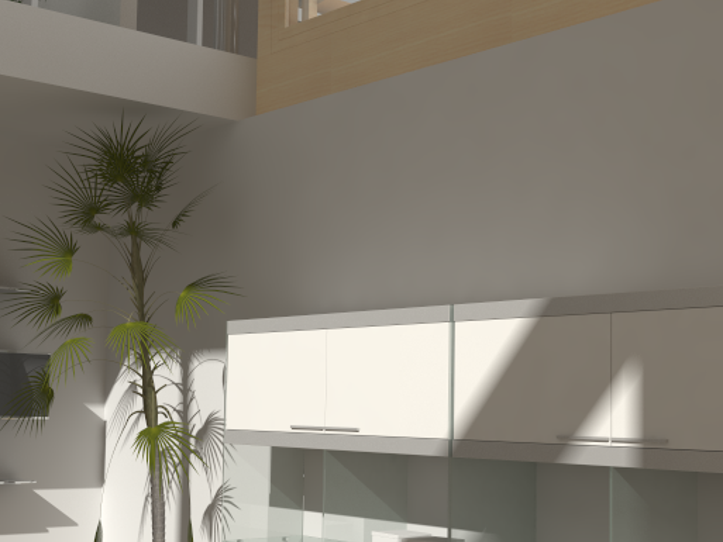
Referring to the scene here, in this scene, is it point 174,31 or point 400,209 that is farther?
point 174,31

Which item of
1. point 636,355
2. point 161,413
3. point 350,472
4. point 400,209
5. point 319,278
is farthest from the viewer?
point 161,413

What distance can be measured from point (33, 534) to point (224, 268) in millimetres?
1663

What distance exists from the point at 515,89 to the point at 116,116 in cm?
199

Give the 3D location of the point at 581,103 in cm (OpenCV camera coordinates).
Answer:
(71, -54, 413)

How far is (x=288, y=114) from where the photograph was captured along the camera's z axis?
5313mm

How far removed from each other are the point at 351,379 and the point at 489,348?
0.64m

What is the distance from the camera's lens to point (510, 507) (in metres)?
4.04

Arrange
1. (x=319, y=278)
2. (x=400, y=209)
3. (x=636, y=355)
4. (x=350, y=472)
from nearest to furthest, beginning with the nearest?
(x=636, y=355) → (x=350, y=472) → (x=400, y=209) → (x=319, y=278)

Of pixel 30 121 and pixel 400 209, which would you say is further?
pixel 30 121

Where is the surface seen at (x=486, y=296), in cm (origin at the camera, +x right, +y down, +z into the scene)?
(43, 9, 437)

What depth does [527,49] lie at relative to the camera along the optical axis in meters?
4.33

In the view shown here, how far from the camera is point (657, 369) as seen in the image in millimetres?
3349

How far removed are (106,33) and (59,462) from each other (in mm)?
2177

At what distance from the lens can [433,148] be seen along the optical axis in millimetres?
4635

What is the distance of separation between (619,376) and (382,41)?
2.11 m

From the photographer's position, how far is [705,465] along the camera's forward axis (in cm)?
321

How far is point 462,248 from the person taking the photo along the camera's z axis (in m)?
4.48

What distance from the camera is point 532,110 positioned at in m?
4.29

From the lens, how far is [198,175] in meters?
5.79

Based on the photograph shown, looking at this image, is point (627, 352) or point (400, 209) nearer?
point (627, 352)

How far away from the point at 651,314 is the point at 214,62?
2778 millimetres

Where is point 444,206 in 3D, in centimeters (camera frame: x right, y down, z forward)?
(30, -23, 456)
